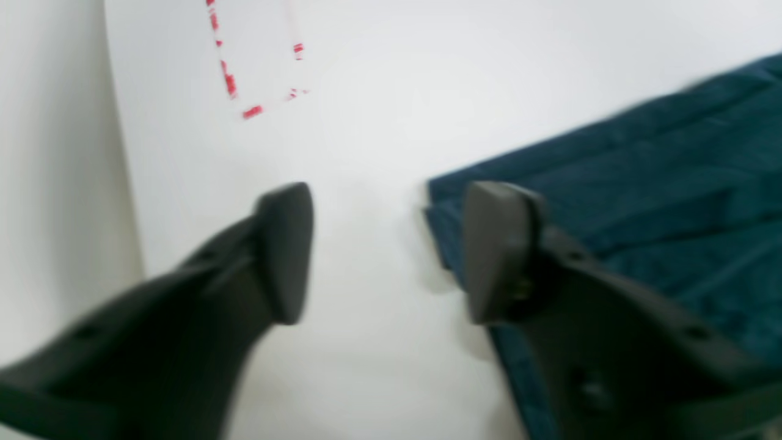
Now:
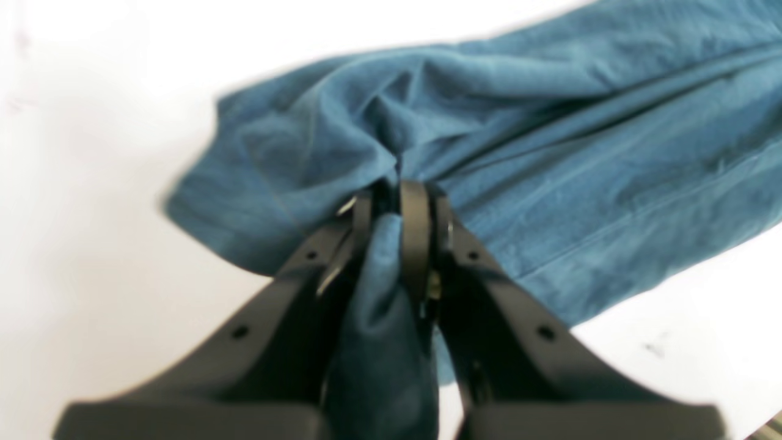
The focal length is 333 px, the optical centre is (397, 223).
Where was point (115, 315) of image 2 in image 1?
[334, 253]
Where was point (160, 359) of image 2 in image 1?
[364, 291]
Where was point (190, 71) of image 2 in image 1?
[409, 61]
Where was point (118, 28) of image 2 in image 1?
[358, 35]
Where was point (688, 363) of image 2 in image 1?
out of view
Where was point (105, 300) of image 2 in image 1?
[329, 241]
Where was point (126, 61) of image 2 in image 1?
[362, 58]
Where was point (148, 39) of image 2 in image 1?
[379, 40]
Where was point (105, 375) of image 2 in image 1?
[322, 300]
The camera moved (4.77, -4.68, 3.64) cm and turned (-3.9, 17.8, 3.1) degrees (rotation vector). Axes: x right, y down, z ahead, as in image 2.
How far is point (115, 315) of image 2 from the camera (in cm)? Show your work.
Same point in image 1: (334, 253)
Lens distortion: small
Corrected for the turn = (334, 253) rotated by (3.9, -17.8, -3.1) degrees = (218, 239)
Disparity in x = 218 - 115 = 103 px
Pixels from centre = 218 - 397 = -179 px
Depth = (focal length * move right - pixels from centre * move ahead) / disparity = (333 * 4.77 - (-179) * 3.64) / 103 = (1588.41 - (-651.56)) / 103 = 2239.97 / 103 = 21.7 cm
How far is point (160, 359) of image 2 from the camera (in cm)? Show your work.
Same point in image 1: (364, 291)
Lens distortion: small
Corrected for the turn = (364, 291) rotated by (3.9, -17.8, -3.1) degrees = (257, 277)
Disparity in x = 257 - 160 = 97 px
Pixels from centre = 257 - 397 = -140 px
Depth = (focal length * move right - pixels from centre * move ahead) / disparity = (333 * 4.77 - (-140) * 3.64) / 97 = (1588.41 - (-509.6)) / 97 = 2098.01 / 97 = 21.6 cm
